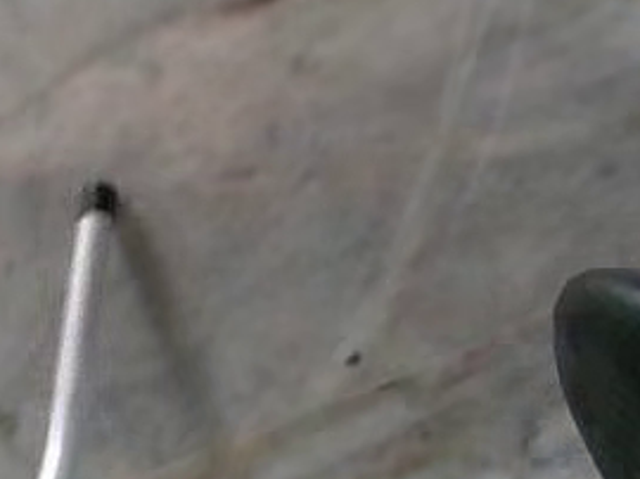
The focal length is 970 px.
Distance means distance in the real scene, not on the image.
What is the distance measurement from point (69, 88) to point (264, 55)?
16.3cm

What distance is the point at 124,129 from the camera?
732 mm

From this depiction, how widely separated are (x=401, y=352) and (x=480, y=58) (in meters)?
0.209

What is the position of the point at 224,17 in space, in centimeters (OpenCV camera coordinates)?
(-7.2, -16.5, 70.9)

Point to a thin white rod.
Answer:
(50, 446)

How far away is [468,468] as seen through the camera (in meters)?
0.680

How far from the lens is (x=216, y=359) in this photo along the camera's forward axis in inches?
28.43

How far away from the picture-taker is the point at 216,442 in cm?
72.6

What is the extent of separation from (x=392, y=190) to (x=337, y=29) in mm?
122

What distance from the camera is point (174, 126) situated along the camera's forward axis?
0.722 m

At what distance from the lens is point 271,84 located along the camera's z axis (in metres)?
0.702

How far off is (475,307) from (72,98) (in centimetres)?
34.7

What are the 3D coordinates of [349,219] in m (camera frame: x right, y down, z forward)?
(0.020, -0.015, 0.692)

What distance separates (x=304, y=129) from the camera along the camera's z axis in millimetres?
697

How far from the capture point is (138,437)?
2.437 ft
